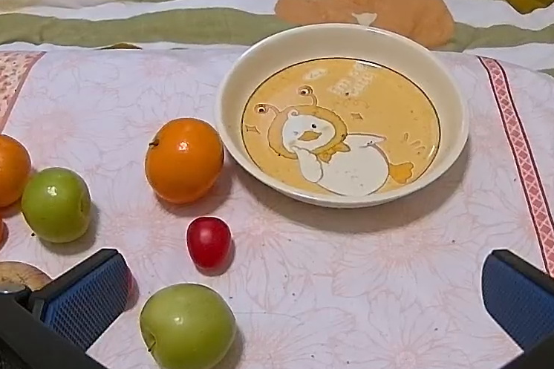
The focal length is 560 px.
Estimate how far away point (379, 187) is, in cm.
40.7
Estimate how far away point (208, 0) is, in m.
0.881
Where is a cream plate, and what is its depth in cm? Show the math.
Pixel: (344, 117)
Edges: (217, 116), (467, 116)
Size in pixels = 467 - 217 = 250 px
Physical size ≈ 19.5 cm
Distance = focal length × physical size / size in pixels = 560 × 19.5 / 250 = 43.7 cm
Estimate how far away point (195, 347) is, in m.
0.289
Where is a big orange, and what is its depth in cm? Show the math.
Pixel: (183, 160)
Edges: (163, 199), (204, 121)
Size in pixels = √((204 - 163)² + (199 - 121)²) = 88 px
Physical size ≈ 6.2 cm
Distance = focal length × physical size / size in pixels = 560 × 6.2 / 88 = 39.5 cm
